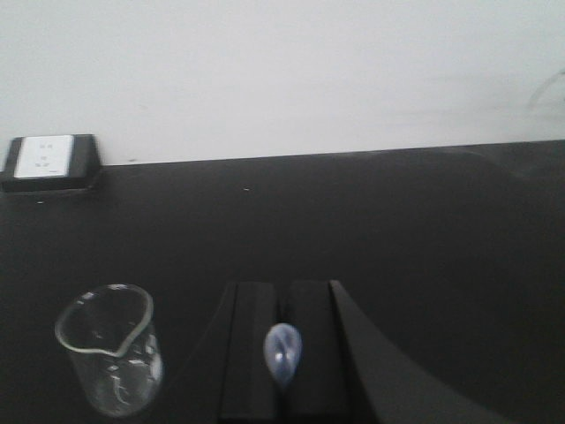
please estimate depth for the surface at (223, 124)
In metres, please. ~0.809 metres
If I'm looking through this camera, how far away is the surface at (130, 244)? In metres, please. ~0.615 metres
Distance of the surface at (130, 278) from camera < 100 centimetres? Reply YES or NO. YES
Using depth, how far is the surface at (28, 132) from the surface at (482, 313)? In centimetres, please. ~78.8 centimetres
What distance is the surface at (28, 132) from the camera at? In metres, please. ~0.798 metres
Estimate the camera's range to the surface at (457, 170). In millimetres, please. ~763 millimetres
